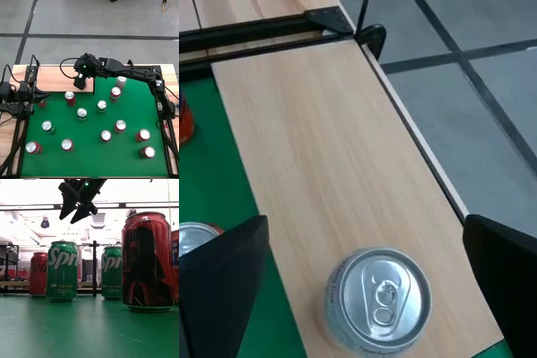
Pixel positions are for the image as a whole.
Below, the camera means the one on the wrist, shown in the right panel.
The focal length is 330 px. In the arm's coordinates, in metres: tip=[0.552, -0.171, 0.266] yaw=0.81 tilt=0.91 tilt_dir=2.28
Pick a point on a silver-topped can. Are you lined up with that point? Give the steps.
Silver-topped can: pixel (377, 297)
Going straight down, the gripper lands at: (343, 287)
Error right in the image ≈ 0.019 m
Error up in the image ≈ -0.004 m
Image right, in the arm's axes = (cos(yaw), sin(yaw)) = (cos(0.81), sin(0.81)) = (0.689, 0.724)
Image up, in the arm's axes = (-sin(yaw), cos(yaw)) = (-0.724, 0.689)
Move = error right × image right + error up × image up = 0.019 × (0.689, 0.724) + (-0.004) × (-0.724, 0.689) = (0.016, 0.011) m
New position = tip + move = (0.552, -0.171) + (0.016, 0.011) = (0.568, -0.160) m
Length of the move = √(0.016² + 0.011²) = 0.019 m
Lined up (within 0.02 m)? 0.019 < 0.02, so yes
